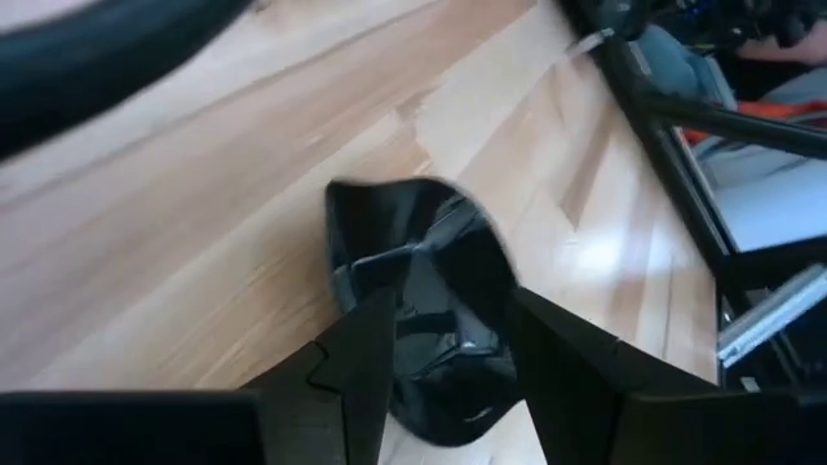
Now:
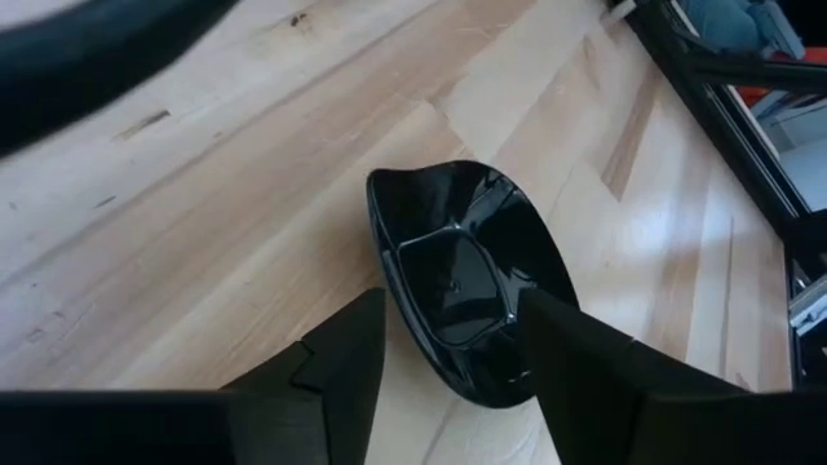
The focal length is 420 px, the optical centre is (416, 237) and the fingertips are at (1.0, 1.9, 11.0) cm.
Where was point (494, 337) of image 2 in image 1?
[448, 368]
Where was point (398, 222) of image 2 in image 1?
[355, 237]
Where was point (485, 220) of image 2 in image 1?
[446, 242]
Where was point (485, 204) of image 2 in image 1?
[447, 226]
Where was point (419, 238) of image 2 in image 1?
[376, 255]
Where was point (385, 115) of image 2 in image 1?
[351, 120]
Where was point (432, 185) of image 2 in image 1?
[394, 201]
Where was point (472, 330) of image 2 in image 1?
[425, 358]
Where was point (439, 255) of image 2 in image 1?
[397, 276]
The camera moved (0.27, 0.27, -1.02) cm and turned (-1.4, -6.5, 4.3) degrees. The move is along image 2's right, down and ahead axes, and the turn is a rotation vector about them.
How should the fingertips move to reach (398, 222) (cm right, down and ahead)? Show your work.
Same point in image 1: (355, 237)
Lens distortion: small
Without the rotation = (355, 237) rotated by (1.4, 6.5, -4.3) degrees = (403, 230)
Shift in y = 230 - 222 = 8 px, too small to triangulate
Depth by eye ≈ 15.0 cm
Right of the camera = (x - centre x) * depth / focal length = (398 - 416) * 15.0 / 420 = -0.6 cm
Down from the camera = (y - centre y) * depth / focal length = (222 - 237) * 15.0 / 420 = -0.5 cm
Offset = (right, down, depth) - fingertips = (-0.6, -0.5, 15.0) - (1.0, 1.9, 11.0) = (-1.6, -2.4, 4.0) cm
Between the fingers? no
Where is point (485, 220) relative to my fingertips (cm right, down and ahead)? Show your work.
Same point in image 1: (446, 242)
Lens distortion: small
Without the rotation = (446, 242) rotated by (1.4, 6.5, -4.3) degrees = (494, 228)
Shift in x = 494 - 485 = 9 px, too small to triangulate
Depth by eye ≈ 16.8 cm
Right of the camera = (x - centre x) * depth / focal length = (485 - 416) * 16.8 / 420 = 2.8 cm
Down from the camera = (y - centre y) * depth / focal length = (220 - 237) * 16.8 / 420 = -0.7 cm
Offset = (right, down, depth) - fingertips = (2.8, -0.7, 16.8) - (1.0, 1.9, 11.0) = (1.8, -2.6, 5.8) cm
Between the fingers? no
